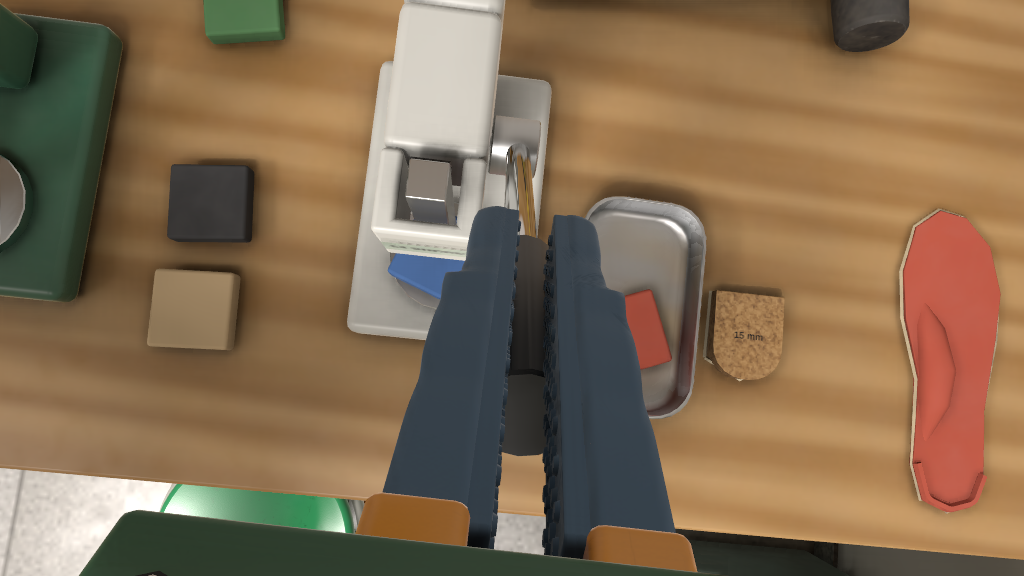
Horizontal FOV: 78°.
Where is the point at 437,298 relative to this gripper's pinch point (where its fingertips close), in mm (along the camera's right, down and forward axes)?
(-61, 20, 308)

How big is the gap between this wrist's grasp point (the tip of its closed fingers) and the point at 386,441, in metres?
0.377

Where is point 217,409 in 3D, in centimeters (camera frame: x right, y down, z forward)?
(-23.0, 9.5, 49.9)

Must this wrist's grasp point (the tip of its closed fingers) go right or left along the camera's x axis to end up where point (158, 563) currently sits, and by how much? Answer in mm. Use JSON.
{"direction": "left", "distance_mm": 37}

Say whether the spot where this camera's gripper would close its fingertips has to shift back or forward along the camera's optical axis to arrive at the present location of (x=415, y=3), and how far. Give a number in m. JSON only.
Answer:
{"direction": "forward", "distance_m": 0.138}

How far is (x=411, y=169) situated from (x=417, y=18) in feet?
0.262

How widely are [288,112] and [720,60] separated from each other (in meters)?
0.373

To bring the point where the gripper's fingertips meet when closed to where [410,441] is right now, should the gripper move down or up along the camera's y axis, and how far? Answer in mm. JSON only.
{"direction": "down", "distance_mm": 33}

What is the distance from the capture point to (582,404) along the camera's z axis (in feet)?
0.321

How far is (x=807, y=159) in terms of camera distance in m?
0.554

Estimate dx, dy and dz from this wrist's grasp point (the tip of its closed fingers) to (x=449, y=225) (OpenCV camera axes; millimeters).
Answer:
(-34, -16, 127)

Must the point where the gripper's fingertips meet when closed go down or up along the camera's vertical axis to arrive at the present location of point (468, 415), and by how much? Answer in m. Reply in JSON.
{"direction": "down", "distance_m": 0.031}

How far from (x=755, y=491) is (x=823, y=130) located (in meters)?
0.315

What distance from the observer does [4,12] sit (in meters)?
0.451

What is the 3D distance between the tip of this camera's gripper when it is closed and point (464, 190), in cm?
13.6

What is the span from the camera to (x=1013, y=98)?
0.573 meters

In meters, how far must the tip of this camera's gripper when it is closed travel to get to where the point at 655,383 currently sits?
0.381

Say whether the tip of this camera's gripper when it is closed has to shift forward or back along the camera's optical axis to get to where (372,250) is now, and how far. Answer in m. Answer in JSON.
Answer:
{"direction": "forward", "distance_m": 0.323}

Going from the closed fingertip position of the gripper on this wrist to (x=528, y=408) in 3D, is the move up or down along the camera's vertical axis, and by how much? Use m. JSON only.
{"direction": "down", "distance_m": 0.038}

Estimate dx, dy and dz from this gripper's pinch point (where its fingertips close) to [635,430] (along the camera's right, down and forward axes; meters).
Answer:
(0.013, 0.034, -0.074)
